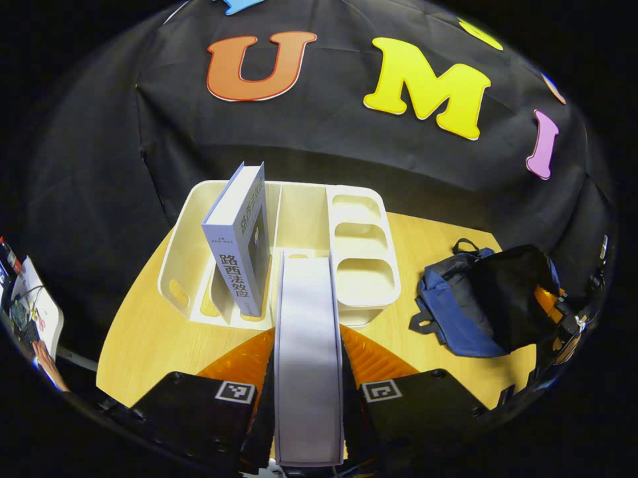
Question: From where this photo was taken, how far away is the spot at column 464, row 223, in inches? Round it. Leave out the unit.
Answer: 26

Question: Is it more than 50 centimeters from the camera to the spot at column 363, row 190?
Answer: no

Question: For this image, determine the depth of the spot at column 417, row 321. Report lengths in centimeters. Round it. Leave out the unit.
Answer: 38

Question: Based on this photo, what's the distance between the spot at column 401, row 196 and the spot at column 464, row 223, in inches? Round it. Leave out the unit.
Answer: 12

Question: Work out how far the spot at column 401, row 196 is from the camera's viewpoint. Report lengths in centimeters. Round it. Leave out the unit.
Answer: 61

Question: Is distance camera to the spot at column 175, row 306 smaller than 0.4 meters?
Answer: yes

